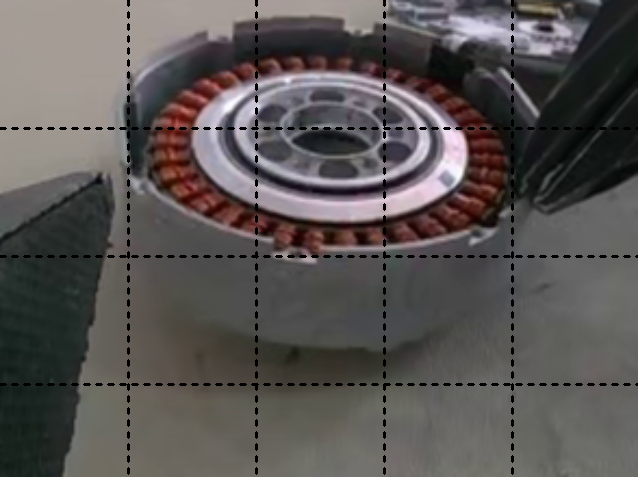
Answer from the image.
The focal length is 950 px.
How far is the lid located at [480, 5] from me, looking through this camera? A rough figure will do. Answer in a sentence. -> The lid located at [480, 5] lies at roughly 255 mm from the camera.
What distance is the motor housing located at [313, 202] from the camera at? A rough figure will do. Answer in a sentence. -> The depth at the motor housing located at [313, 202] is 175 mm.
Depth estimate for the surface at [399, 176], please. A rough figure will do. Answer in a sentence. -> The surface at [399, 176] is at a depth of 182 mm.
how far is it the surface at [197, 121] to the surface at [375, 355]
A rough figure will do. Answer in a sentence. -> The direct distance between the surface at [197, 121] and the surface at [375, 355] works out to 60 mm.
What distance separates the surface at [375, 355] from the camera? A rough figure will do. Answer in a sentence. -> In this image, the depth of the surface at [375, 355] is roughly 192 mm.
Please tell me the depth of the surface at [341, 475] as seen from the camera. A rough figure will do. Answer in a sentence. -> The surface at [341, 475] sits 172 mm from the camera.
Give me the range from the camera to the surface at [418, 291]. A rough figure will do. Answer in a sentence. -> The distance from the camera to the surface at [418, 291] is 173 mm.
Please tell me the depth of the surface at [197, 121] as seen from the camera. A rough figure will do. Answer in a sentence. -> From the lens, the surface at [197, 121] is about 194 mm away.
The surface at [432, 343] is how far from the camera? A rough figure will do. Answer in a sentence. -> Looking through the camera, the surface at [432, 343] is about 193 mm away.
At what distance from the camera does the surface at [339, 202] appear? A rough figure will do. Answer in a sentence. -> The distance between the lens and the surface at [339, 202] is 175 mm.
